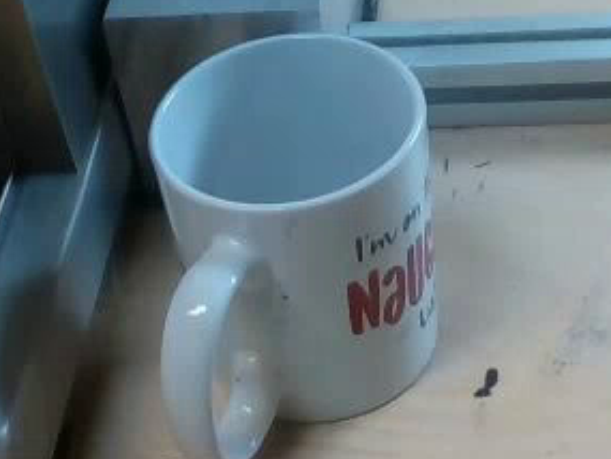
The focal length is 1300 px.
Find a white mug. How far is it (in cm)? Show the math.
Location: (290, 151)
Opposite edges: (284, 38), (302, 419)
Size in pixels = sqrt((302 - 284)**2 + (419 - 38)**2) = 381 px
Physical size ~ 11.9 cm
Depth = focal length * physical size / size in pixels = 1300 * 11.9 / 381 = 40.6 cm
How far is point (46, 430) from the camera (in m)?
0.401
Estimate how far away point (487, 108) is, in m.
0.503
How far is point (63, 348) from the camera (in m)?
0.414
